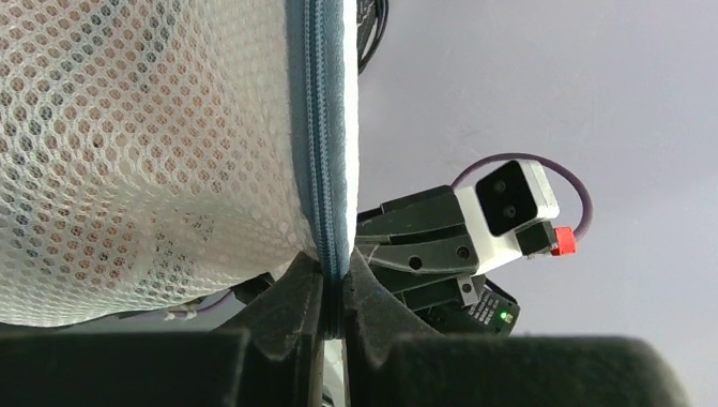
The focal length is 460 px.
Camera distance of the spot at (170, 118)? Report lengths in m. The distance between the camera and the spot at (170, 118) comes out to 0.151m.
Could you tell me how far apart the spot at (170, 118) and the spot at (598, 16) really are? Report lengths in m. The vector from the spot at (170, 118) to the spot at (598, 16) has a length of 0.676m.
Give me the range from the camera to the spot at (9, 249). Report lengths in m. Looking through the camera, the spot at (9, 249) is about 0.142m away.
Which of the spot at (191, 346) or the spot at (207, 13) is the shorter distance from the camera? In the depth comparison of the spot at (191, 346) and the spot at (207, 13), the closer one is the spot at (191, 346).
